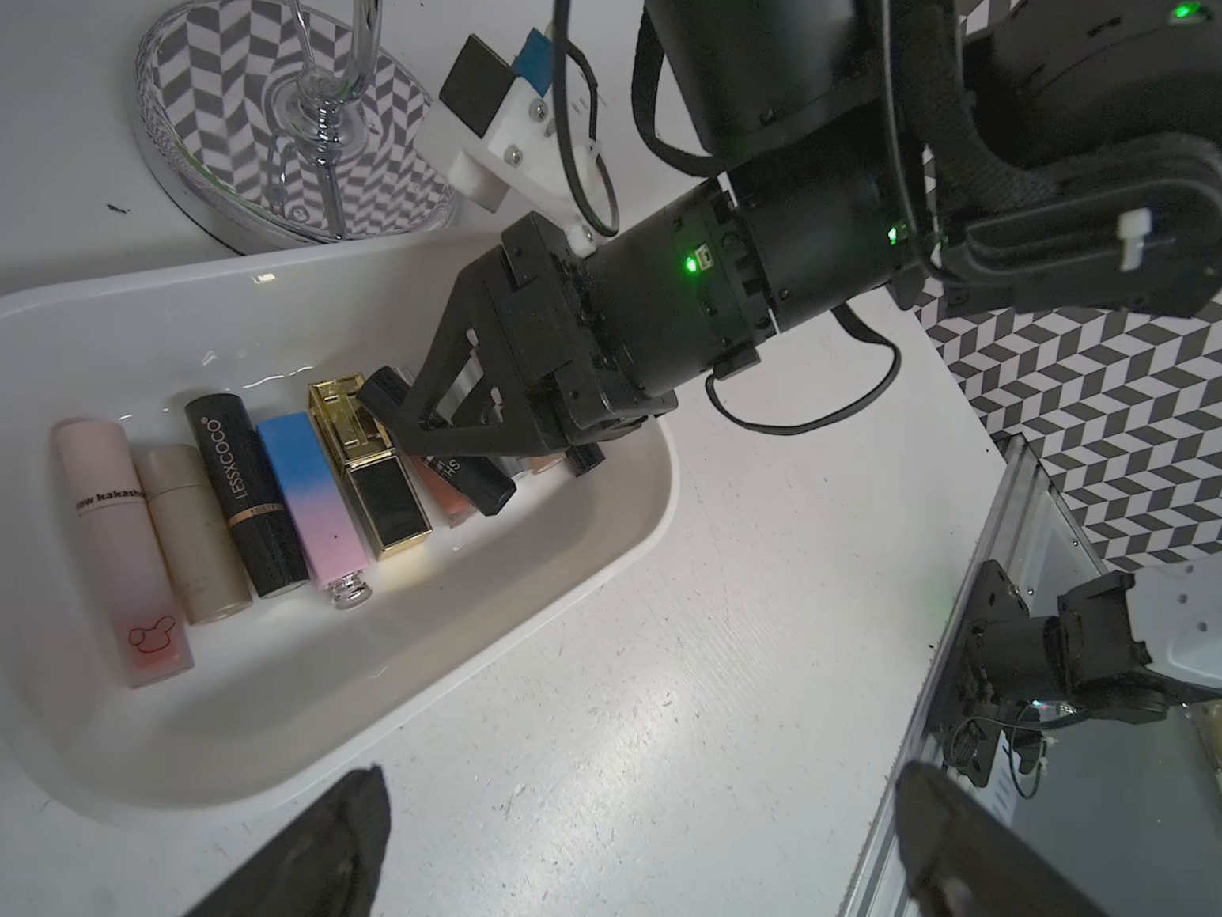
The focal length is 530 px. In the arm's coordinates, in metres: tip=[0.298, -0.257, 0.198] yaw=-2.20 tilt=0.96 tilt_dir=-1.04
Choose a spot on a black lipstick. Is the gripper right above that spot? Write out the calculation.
Black lipstick: at (478, 485)
Where the gripper would land: (418, 734)
Gap right in the image ≈ 0.007 m
Gap up in the image ≈ 0.102 m
Image right, in the arm's axes = (cos(yaw), sin(yaw)) = (cos(-2.20), sin(-2.20)) = (-0.589, -0.808)
Image up, in the arm's axes = (-sin(yaw), cos(yaw)) = (0.808, -0.589)
Move = gap right * image right + gap up * image up = 0.007 * (-0.589, -0.808) + 0.102 * (0.808, -0.589) = (0.078, -0.066) m
Target = tip + move = (0.298, -0.257) + (0.078, -0.066) = (0.376, -0.323) m
Distance to move = sqrt(0.078^2 + (-0.066)^2) = 0.102 m
Lined up (within 0.02 m)? 0.102 >= 0.02, so no
